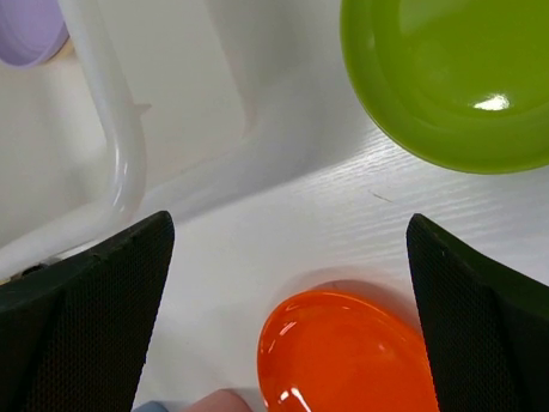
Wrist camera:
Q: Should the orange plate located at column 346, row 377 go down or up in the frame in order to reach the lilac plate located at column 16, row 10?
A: up
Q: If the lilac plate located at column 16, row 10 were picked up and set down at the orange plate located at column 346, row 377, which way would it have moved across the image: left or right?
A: right
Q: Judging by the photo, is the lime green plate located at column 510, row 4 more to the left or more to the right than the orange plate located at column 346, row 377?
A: right
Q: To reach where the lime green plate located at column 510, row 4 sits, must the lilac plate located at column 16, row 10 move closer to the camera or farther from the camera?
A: closer
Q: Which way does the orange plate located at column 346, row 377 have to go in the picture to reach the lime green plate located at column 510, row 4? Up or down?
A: up
